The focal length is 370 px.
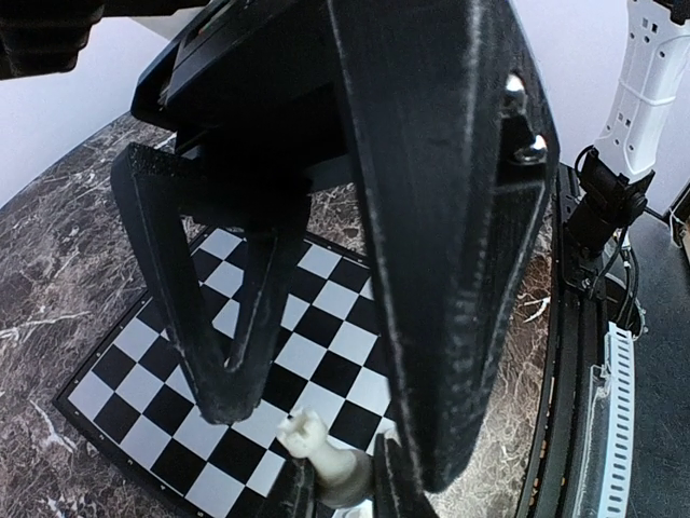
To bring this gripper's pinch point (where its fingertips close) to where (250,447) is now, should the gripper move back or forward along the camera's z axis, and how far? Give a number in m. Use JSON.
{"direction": "forward", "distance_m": 0.145}

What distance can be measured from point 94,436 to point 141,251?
236 millimetres

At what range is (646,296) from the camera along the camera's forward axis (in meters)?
0.386

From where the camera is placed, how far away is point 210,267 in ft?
1.103

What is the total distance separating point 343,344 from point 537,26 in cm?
56.0

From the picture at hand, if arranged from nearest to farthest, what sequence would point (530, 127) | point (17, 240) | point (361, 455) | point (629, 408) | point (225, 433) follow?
point (530, 127)
point (361, 455)
point (225, 433)
point (629, 408)
point (17, 240)

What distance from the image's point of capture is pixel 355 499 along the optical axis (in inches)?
3.02

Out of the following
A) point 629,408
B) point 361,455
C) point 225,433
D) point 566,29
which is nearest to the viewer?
point 361,455

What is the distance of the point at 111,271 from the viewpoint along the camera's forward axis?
33.8cm

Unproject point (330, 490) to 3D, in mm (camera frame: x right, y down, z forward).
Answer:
(-1, 55, 77)

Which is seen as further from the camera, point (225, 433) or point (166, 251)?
point (225, 433)

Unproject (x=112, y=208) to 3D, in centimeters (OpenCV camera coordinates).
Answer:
(-27.4, -6.3, 39.5)

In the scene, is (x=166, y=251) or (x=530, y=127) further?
(x=166, y=251)

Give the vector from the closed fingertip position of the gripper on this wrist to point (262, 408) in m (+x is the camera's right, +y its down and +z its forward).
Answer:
(-0.057, 0.056, 0.166)

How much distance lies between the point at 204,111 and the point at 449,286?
0.065m

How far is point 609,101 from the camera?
1.539 ft

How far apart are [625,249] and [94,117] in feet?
2.846

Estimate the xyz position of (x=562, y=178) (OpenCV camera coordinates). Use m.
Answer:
(0.387, -0.139, 0.541)

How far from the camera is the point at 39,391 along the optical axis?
0.246 metres

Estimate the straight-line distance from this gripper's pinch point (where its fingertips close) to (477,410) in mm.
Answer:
50

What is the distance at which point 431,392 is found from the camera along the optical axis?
0.154 ft

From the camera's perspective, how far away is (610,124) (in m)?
0.291

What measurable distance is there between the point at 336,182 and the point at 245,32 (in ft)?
0.229

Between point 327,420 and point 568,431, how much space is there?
227 mm

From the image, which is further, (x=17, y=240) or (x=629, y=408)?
(x=17, y=240)

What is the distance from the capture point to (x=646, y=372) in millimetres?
310

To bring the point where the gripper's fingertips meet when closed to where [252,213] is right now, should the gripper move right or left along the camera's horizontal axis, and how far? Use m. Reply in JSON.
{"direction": "left", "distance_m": 0.028}
